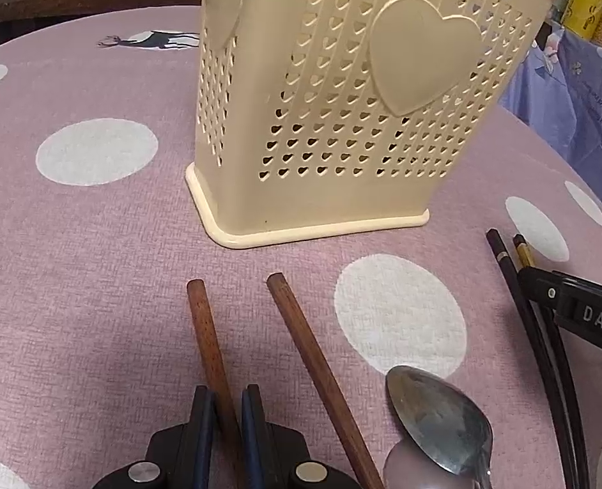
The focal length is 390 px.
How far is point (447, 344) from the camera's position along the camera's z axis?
169 mm

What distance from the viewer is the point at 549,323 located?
196mm

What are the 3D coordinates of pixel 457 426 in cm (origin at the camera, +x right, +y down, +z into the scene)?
(6.2, 6.5, 12.9)

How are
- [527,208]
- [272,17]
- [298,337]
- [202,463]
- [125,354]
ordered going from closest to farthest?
[202,463] < [272,17] < [125,354] < [298,337] < [527,208]

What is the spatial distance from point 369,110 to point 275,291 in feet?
0.264

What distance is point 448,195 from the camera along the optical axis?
10.15 inches

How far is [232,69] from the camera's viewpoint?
0.120 meters

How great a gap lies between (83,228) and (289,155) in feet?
0.313

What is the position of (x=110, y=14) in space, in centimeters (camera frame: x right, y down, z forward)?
(-21.1, -29.3, 37.9)

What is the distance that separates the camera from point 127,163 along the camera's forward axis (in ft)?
0.628

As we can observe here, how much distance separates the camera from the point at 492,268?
0.219m

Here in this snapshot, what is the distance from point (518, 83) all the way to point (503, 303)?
577 mm

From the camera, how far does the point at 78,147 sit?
192mm

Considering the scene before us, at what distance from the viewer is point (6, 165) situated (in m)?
0.169

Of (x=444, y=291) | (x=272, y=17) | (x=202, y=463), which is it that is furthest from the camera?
(x=444, y=291)

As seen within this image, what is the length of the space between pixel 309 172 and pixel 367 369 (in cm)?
8.1

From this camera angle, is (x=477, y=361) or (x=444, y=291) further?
(x=444, y=291)

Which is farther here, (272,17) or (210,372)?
(210,372)

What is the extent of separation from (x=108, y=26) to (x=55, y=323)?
1.222ft

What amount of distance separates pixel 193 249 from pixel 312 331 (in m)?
0.061

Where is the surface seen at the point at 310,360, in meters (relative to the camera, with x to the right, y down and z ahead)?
(0.004, 0.042, 0.139)

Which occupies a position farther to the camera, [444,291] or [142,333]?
[444,291]

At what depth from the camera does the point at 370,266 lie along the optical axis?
18.7 centimetres
